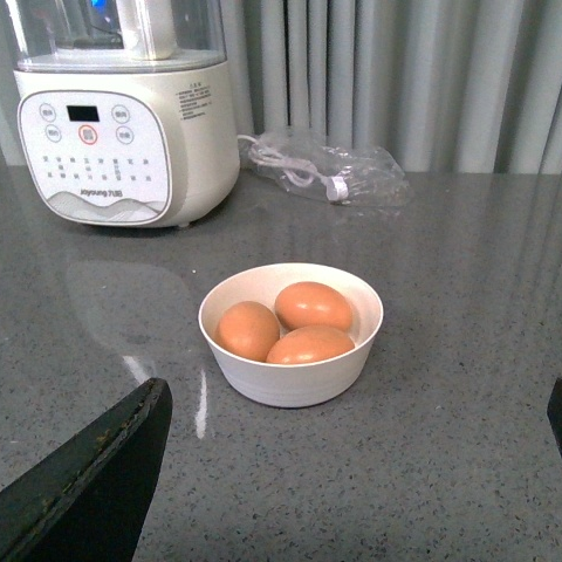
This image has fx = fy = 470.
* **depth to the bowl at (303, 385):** 26.9cm
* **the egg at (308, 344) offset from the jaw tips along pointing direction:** 14.5cm
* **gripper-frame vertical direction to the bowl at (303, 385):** down
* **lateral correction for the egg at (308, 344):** left
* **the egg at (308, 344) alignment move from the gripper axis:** left: 1.1cm and down: 9.8cm
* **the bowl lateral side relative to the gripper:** left
